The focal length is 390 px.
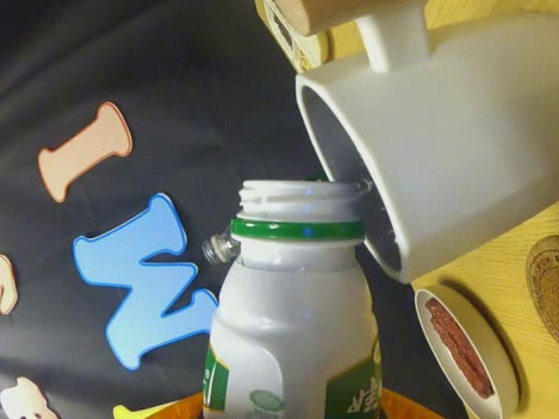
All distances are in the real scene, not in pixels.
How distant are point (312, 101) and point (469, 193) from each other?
0.079 m

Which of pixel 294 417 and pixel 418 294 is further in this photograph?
pixel 418 294

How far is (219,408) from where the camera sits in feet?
0.329

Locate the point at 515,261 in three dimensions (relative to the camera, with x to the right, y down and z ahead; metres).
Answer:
(0.175, 0.041, 0.250)

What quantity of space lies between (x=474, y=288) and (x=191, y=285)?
22.10 inches

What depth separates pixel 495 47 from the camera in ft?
0.351

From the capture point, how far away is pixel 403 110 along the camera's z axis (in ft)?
0.348

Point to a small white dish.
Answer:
(470,354)

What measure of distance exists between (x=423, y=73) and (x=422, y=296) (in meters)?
0.398

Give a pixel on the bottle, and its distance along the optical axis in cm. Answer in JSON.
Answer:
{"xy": [291, 377], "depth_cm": 9.2}

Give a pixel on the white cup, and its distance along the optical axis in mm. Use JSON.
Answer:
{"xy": [476, 139], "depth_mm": 104}

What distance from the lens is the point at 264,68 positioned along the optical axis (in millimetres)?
829

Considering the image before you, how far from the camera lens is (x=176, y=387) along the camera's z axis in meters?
0.721

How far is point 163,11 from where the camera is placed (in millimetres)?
874

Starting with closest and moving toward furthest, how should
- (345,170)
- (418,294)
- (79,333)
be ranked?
1. (345,170)
2. (418,294)
3. (79,333)

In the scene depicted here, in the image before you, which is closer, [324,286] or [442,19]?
[324,286]

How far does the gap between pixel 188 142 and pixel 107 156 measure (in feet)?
0.678

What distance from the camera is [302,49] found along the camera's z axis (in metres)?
0.490

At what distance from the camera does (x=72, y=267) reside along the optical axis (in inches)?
31.99

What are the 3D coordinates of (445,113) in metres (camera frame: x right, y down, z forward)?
(0.048, -0.033, 0.105)
